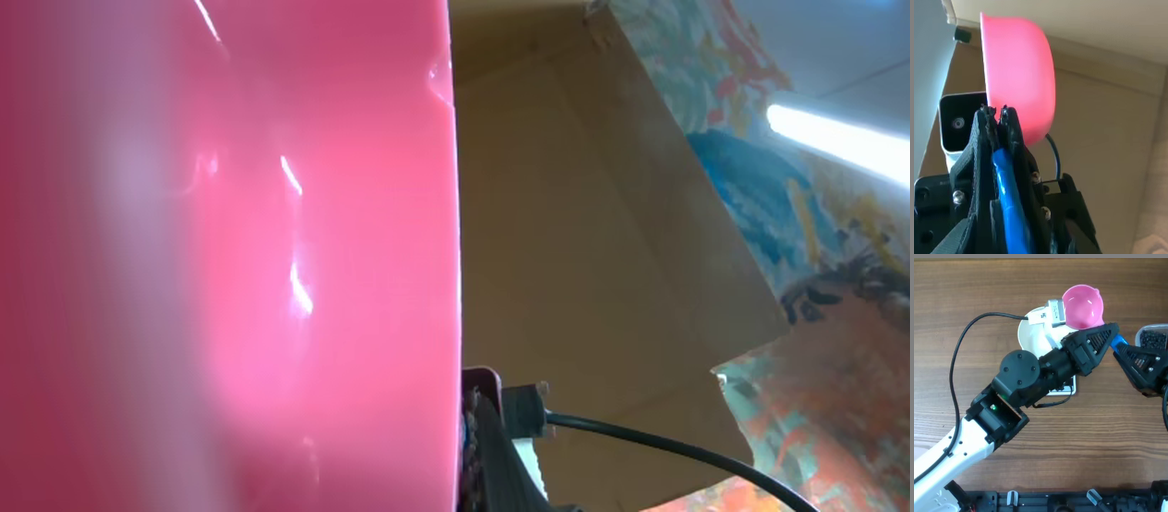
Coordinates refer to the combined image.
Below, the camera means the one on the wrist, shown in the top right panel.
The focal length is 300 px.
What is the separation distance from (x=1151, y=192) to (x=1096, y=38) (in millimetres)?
512

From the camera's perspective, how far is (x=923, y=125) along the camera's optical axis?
96.31 inches

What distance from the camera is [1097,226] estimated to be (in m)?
0.982

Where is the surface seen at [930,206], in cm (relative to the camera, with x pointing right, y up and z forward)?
(-6.2, -4.5, 16.4)

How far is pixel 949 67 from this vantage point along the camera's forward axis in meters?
1.041

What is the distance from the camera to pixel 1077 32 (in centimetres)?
97.2

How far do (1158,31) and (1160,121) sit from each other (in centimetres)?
28.9

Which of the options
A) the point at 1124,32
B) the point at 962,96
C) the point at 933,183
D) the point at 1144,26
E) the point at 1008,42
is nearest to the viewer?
the point at 1008,42

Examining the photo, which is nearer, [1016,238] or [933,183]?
[1016,238]

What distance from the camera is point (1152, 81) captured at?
3.391 feet

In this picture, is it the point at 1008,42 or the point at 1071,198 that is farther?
the point at 1071,198

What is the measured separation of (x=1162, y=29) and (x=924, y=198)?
33.45 inches

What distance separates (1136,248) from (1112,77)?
0.547 metres

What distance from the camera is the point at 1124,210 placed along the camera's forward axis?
0.988 meters

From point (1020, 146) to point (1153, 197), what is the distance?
894mm

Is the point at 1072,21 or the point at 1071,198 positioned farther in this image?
the point at 1072,21

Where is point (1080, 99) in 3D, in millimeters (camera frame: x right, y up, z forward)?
(131, 93, 1015)

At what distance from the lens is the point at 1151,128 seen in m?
1.017

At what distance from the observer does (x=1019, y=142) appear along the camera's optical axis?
0.109 metres

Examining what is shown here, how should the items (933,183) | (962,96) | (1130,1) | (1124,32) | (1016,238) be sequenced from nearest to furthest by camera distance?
(1016,238), (933,183), (962,96), (1130,1), (1124,32)

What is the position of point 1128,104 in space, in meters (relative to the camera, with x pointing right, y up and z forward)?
(0.290, 0.074, 1.021)

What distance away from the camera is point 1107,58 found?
1032 mm

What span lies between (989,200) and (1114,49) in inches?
39.22
